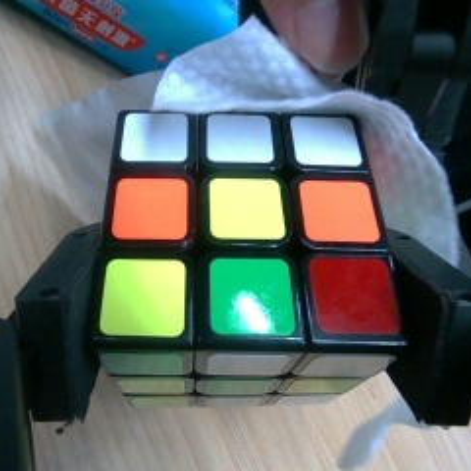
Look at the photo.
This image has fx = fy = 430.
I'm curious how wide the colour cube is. 2.2 inches
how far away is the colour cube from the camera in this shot 3.0 inches
